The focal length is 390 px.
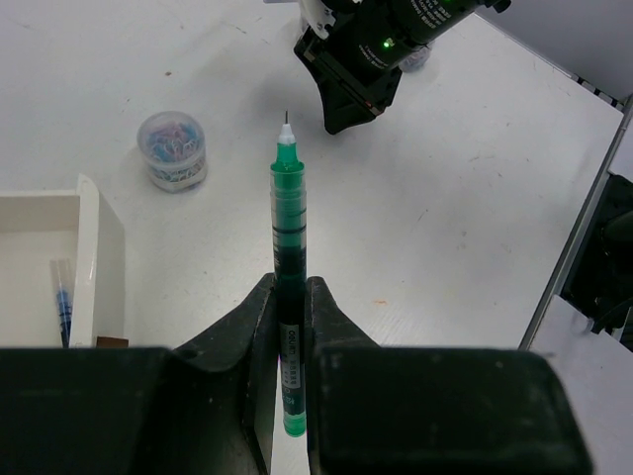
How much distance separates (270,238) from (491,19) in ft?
1.70

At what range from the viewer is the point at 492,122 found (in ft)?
1.63

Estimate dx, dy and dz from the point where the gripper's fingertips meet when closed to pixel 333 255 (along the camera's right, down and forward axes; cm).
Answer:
(3.0, -0.2, 24.5)

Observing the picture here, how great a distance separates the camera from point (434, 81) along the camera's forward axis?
50.6cm

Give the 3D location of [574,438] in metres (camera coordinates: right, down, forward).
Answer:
(0.021, 0.015, 0.030)

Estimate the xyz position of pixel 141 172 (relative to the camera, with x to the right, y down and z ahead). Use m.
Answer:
(-0.168, -0.069, 0.390)

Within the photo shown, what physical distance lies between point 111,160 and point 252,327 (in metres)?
0.36

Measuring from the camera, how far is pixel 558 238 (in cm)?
45.1

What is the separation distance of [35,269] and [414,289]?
13.89 inches

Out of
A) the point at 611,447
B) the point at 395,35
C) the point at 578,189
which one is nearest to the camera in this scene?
the point at 395,35

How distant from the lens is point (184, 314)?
0.35 m

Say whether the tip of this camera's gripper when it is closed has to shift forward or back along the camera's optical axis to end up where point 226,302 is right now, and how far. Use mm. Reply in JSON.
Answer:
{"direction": "forward", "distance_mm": 210}

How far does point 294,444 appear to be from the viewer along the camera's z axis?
327mm

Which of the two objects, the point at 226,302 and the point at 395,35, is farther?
the point at 226,302

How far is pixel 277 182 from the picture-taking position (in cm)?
10.4

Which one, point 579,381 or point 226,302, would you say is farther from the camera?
point 579,381

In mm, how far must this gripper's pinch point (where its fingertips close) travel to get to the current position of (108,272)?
220

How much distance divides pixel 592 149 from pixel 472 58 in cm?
20.2

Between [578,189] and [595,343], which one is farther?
[578,189]

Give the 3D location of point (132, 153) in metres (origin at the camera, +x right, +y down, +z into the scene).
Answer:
(-0.181, -0.089, 0.395)

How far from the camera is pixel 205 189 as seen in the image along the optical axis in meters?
0.40

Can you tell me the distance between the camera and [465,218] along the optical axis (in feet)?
1.44

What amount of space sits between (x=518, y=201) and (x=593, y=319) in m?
0.15

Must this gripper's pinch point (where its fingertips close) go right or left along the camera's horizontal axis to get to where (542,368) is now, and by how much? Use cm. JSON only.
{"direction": "right", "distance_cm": 2.6}

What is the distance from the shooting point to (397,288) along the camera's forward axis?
39.4 cm

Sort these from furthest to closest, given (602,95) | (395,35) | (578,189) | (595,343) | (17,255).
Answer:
(602,95) → (578,189) → (595,343) → (17,255) → (395,35)

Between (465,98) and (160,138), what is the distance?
15.08 inches
